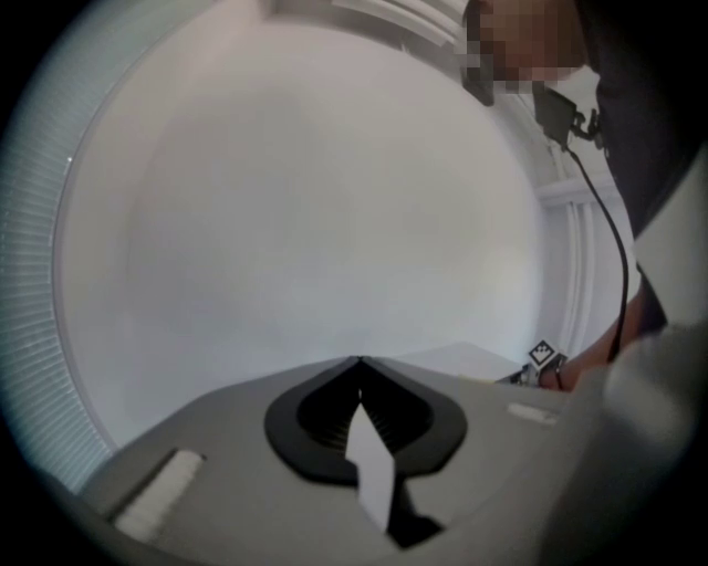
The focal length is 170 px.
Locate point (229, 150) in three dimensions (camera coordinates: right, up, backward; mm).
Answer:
(-205, 212, -191)

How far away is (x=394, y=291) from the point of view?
376mm

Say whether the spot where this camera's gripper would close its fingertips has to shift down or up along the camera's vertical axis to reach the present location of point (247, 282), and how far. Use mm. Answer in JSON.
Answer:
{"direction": "up", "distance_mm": 51}

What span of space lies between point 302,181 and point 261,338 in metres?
0.290

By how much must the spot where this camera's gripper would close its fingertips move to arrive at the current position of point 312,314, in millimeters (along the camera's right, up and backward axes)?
(-93, -13, -209)

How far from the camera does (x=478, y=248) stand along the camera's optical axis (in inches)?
17.02

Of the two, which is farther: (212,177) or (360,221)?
(360,221)

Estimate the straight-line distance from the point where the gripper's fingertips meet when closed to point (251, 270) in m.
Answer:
0.235

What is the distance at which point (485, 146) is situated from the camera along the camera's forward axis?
15.83 inches

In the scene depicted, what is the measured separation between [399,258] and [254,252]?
0.957ft

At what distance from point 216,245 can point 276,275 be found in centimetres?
10.8

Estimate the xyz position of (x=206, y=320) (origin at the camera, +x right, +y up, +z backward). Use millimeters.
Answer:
(-243, -63, -214)

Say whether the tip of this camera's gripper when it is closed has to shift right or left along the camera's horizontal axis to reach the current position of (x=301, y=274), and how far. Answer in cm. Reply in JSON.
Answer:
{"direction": "left", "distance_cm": 10.8}

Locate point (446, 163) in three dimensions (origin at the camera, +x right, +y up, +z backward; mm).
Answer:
(250, 328, -372)

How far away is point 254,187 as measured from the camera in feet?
0.731

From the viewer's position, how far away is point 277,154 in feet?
0.736

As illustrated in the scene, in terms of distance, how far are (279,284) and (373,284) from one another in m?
0.190

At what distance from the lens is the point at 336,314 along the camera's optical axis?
0.338 m

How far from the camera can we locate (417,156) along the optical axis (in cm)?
34.6

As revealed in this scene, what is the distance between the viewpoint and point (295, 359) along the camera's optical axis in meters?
0.313

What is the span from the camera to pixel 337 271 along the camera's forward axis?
33.1 centimetres

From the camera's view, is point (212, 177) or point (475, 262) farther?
point (475, 262)

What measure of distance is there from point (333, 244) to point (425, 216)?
237 millimetres

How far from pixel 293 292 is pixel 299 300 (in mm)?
19

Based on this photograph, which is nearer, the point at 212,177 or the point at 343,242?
the point at 212,177
